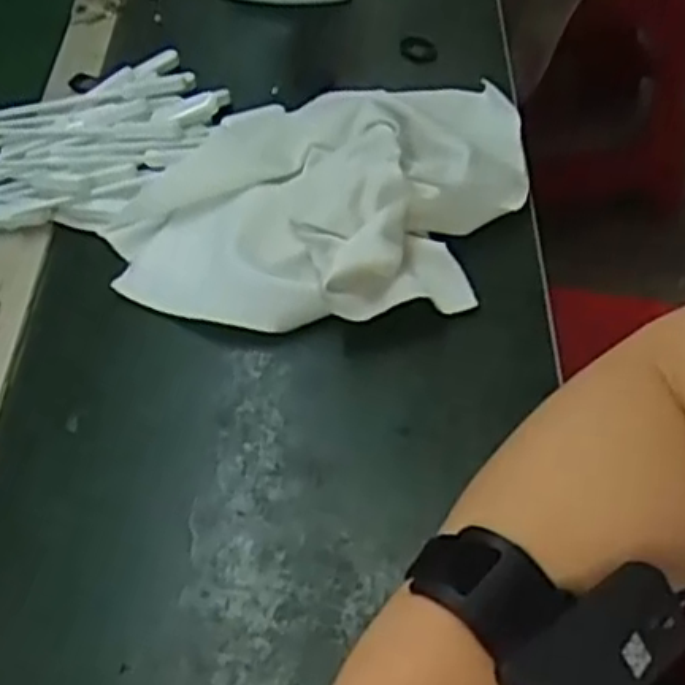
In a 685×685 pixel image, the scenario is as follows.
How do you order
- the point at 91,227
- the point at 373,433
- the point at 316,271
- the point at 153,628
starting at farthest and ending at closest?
the point at 91,227 → the point at 316,271 → the point at 373,433 → the point at 153,628

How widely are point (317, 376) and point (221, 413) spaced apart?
5.4 centimetres

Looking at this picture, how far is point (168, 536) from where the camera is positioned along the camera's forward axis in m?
0.43

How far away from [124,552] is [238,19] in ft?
1.49

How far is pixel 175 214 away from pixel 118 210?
0.04 meters

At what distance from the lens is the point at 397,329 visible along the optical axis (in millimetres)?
482

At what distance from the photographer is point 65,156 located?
1.896ft

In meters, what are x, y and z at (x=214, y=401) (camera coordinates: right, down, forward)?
(-0.068, 0.032, 0.483)

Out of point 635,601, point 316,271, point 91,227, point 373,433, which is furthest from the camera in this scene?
point 91,227

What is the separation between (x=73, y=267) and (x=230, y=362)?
132 millimetres

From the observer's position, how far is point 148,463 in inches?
18.25

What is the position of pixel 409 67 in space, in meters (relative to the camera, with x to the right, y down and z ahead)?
(0.048, -0.196, 0.648)

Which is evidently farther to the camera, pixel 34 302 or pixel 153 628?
pixel 34 302

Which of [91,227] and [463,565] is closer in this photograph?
[463,565]

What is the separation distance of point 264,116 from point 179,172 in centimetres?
7.1

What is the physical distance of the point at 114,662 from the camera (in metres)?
0.40

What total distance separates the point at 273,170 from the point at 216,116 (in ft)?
0.26

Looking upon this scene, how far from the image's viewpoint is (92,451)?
18.43 inches

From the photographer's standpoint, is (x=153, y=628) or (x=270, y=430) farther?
(x=270, y=430)

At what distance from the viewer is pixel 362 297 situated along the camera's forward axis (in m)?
0.47

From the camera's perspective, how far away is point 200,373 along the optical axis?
497 mm

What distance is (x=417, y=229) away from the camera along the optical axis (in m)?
0.52

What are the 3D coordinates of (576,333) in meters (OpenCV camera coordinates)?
(0.213, -0.008, 0.838)
